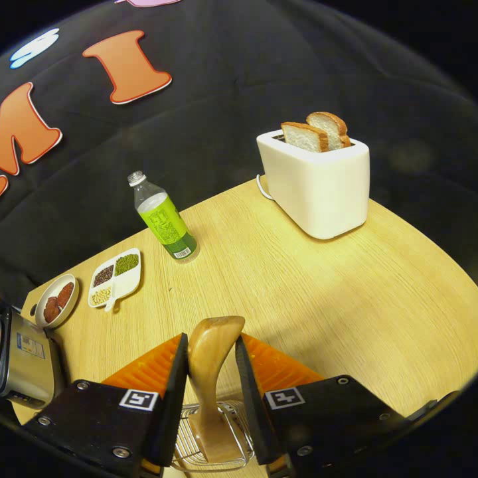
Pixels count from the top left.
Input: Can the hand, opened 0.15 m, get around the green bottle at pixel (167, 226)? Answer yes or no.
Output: Yes
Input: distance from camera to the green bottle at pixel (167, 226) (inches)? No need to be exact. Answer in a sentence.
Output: The green bottle at pixel (167, 226) is at a depth of 14 in.
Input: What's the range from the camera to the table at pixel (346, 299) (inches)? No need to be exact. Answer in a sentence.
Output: The z-distance from the camera to the table at pixel (346, 299) is 9 in.
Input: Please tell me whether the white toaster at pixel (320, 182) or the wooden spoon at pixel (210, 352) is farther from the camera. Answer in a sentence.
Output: Of the white toaster at pixel (320, 182) and the wooden spoon at pixel (210, 352), the more distant from the viewpoint is the white toaster.
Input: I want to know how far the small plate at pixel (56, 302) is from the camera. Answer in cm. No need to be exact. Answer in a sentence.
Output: The estimated depth of the small plate at pixel (56, 302) from the camera is 49 cm.
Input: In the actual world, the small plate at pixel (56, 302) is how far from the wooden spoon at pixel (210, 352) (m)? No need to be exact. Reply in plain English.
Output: Straight-line distance, the small plate at pixel (56, 302) to the wooden spoon at pixel (210, 352): 0.60 m.
